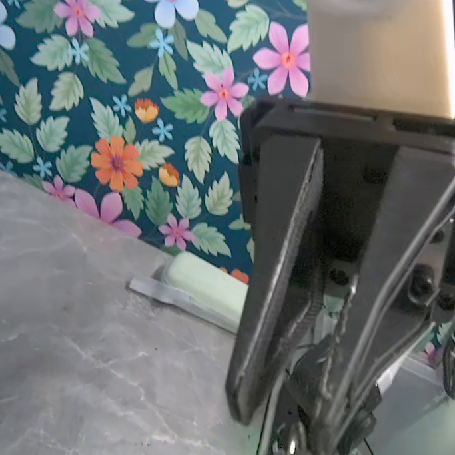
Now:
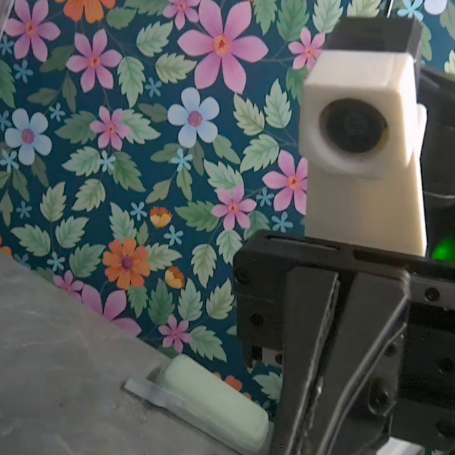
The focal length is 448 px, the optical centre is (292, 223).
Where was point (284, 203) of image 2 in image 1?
[279, 85]
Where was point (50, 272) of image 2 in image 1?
[38, 178]
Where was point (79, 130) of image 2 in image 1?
[43, 16]
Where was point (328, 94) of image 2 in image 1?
moved
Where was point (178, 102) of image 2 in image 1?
out of view
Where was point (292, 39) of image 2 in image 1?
out of view
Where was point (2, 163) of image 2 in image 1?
out of view
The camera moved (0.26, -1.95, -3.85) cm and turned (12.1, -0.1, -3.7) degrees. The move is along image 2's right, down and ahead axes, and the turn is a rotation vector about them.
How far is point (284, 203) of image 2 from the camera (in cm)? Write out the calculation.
In image 1: (279, 85)
Lens distortion: small, but non-square pixels can throw off triangulation
Estimated depth ~ 73.5 cm
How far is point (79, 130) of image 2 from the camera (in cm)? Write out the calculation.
In image 1: (43, 16)
Lens distortion: small, but non-square pixels can throw off triangulation
Estimated depth ~ 76.4 cm
